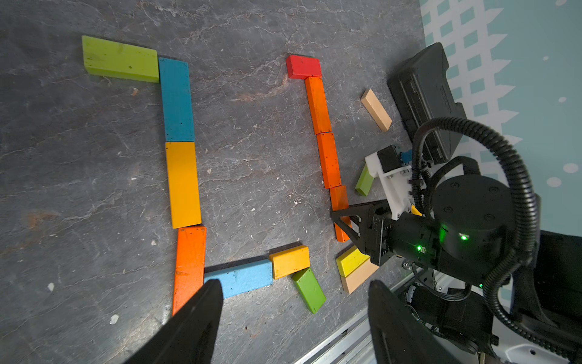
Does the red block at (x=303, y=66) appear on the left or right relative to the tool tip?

right

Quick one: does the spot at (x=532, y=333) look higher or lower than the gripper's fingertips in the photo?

lower

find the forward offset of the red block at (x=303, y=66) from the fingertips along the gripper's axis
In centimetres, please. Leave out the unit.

31

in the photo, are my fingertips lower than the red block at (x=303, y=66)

yes

